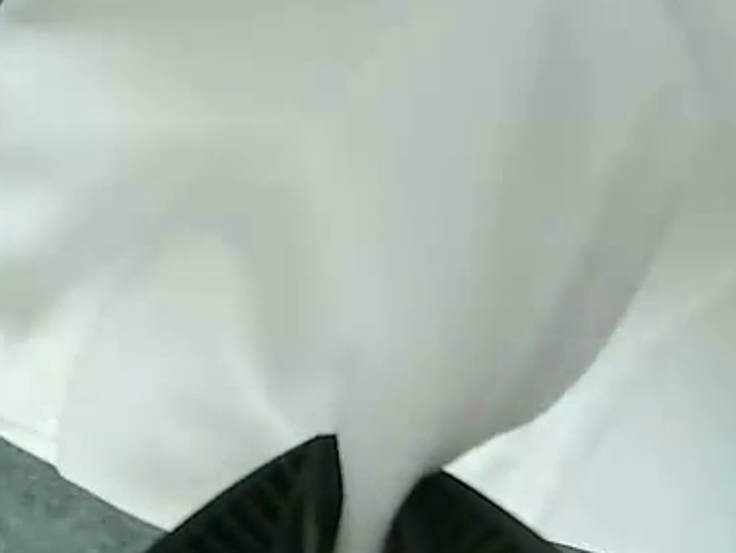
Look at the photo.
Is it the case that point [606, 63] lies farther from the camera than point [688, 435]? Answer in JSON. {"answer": false}
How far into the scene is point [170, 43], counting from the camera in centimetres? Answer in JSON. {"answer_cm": 19.2}
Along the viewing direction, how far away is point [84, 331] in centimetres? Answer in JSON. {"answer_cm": 20.5}
